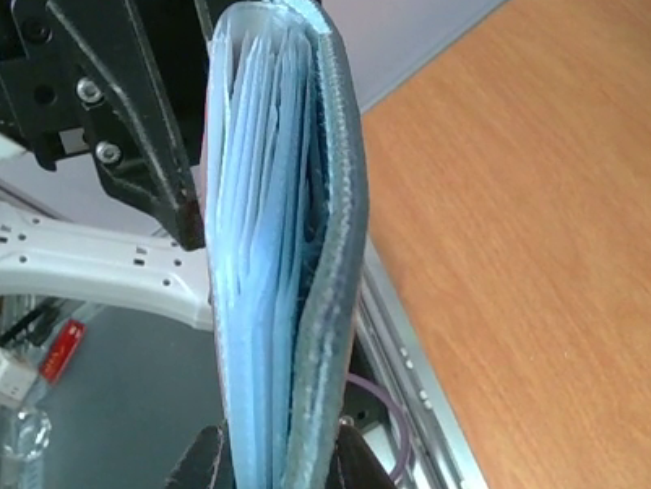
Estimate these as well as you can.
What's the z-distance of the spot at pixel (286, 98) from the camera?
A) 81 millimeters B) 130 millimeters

A

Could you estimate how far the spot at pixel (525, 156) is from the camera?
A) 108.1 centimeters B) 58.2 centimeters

B

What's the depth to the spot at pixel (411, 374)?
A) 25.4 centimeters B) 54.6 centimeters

B

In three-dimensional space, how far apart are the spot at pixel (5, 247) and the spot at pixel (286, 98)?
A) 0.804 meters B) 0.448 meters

B

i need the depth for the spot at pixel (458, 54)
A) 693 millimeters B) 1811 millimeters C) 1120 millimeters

A

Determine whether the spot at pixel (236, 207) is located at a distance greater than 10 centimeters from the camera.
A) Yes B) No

B

